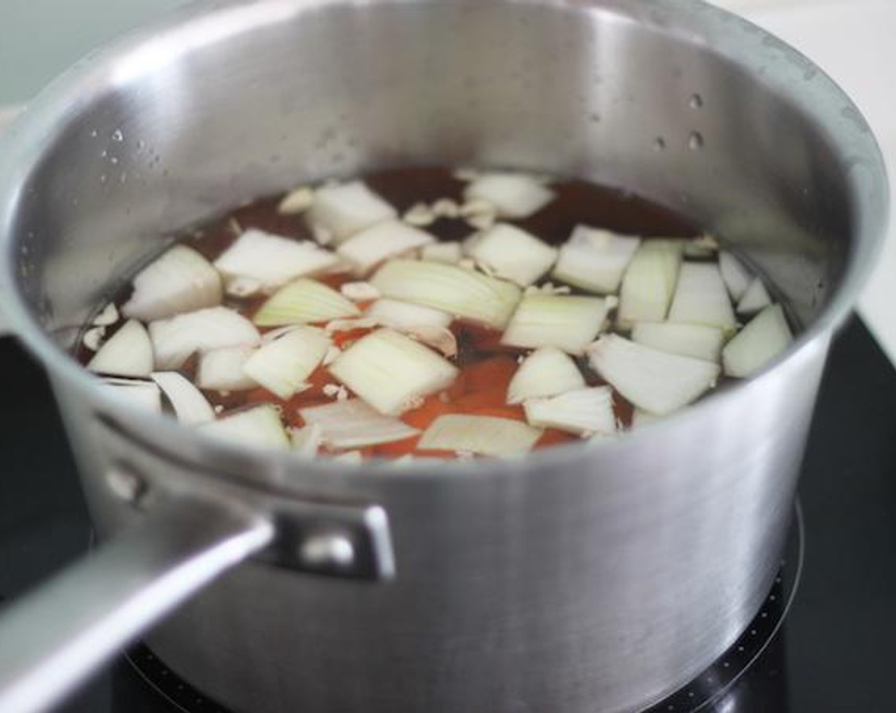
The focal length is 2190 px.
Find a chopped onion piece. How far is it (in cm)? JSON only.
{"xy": [450, 291], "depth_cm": 48.8}
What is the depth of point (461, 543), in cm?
36.8
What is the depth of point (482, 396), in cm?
45.6
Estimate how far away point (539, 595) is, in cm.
37.9
